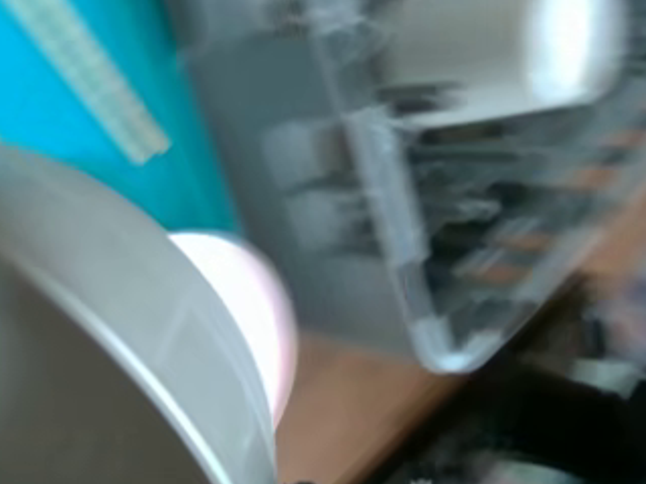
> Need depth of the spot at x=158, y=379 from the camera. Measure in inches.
Approximately 2.5 in
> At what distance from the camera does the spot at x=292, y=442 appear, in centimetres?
Approximately 37.4 cm
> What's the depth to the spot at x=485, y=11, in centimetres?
Approximately 30.1 cm
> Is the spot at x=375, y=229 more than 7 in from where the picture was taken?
Yes
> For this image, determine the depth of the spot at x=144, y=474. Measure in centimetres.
Approximately 12.3 cm
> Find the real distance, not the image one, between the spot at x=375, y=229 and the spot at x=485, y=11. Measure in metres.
Approximately 0.114 m
